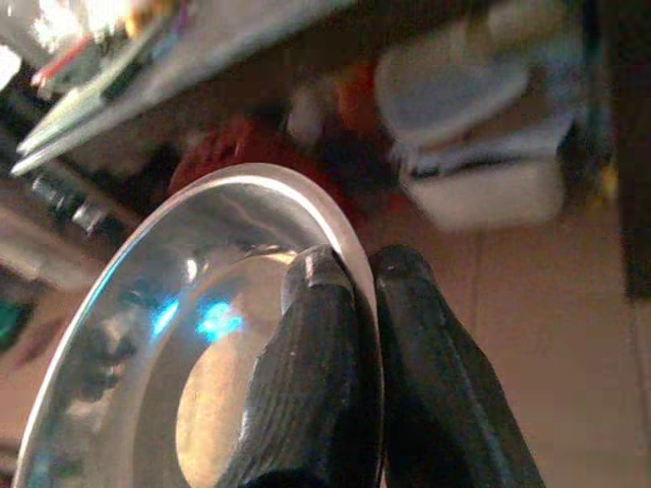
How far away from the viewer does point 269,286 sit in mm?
151

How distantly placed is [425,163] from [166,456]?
0.779 metres

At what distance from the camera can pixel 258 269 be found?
0.517 feet

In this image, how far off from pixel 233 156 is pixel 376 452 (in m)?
0.886

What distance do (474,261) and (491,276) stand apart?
0.056m

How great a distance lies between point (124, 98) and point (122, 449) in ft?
1.945

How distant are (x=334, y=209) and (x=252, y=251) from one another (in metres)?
0.065

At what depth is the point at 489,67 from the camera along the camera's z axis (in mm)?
847

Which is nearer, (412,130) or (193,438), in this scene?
(193,438)

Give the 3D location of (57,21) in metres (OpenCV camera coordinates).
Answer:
(-0.515, -0.417, 0.788)

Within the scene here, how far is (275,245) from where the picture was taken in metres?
0.150

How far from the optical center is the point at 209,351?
0.530 ft

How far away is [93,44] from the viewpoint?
783 millimetres

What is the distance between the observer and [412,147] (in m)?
0.880

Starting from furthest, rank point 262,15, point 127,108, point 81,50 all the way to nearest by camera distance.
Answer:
1. point 81,50
2. point 127,108
3. point 262,15

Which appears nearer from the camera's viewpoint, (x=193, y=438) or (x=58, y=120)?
(x=193, y=438)

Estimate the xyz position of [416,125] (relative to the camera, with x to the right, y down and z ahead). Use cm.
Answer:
(19.2, -24.4, 88.3)

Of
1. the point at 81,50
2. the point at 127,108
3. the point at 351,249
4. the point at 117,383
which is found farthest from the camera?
the point at 81,50

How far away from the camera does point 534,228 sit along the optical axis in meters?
0.881

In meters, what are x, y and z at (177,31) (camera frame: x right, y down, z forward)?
(-0.258, -0.361, 0.711)

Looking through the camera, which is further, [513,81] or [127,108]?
[513,81]

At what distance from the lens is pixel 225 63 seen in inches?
18.63
